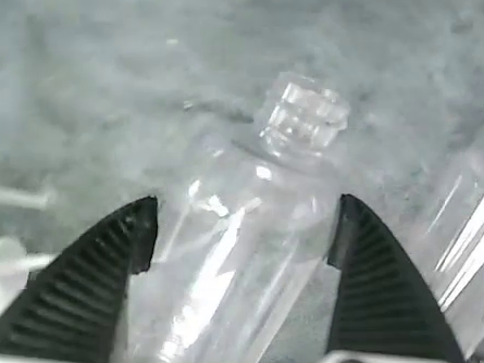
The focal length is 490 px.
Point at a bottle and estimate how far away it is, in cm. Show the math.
Pixel: (246, 238)
Edge pixels: (167, 203), (303, 286)
Apparent size = √((303 - 167)² + (286 - 203)²) = 159 px
True size ≈ 6.7 cm
Depth = focal length · true size / apparent size = 490 · 6.7 / 159 = 20.6 cm
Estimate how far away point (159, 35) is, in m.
0.17
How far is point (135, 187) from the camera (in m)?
0.19
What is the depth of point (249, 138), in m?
0.18
